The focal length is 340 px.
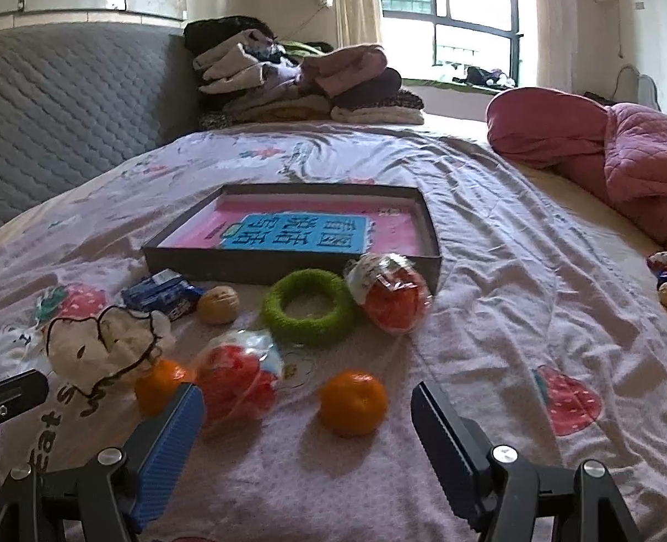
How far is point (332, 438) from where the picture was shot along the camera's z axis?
6.95 inches

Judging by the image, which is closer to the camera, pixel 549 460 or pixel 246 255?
pixel 549 460

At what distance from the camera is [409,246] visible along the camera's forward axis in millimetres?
365

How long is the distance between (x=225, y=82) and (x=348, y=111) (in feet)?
1.777

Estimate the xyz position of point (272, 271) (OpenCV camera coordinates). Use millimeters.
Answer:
(-55, 0, 305)

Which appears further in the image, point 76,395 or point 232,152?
point 232,152

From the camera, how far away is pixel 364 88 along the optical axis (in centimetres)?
122.6

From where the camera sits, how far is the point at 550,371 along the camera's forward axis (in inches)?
8.26

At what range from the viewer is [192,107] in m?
1.298

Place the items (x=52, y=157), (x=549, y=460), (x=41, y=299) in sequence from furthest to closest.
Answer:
1. (x=52, y=157)
2. (x=41, y=299)
3. (x=549, y=460)

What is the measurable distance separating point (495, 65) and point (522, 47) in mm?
402

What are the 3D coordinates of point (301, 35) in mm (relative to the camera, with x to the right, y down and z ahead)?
(-231, -2012, 2367)

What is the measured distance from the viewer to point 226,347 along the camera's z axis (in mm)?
176

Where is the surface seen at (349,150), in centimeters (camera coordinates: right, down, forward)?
(4.1, -28.4, 76.6)

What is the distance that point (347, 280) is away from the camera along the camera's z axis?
0.864 ft

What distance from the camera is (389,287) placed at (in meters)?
0.227

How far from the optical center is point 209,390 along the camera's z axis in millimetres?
159

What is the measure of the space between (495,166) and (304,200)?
0.454m

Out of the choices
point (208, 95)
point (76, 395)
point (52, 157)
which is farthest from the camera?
point (208, 95)

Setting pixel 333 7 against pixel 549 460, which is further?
pixel 333 7

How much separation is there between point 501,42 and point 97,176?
378.0 centimetres

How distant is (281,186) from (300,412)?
382 millimetres

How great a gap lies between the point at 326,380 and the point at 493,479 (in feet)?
0.518
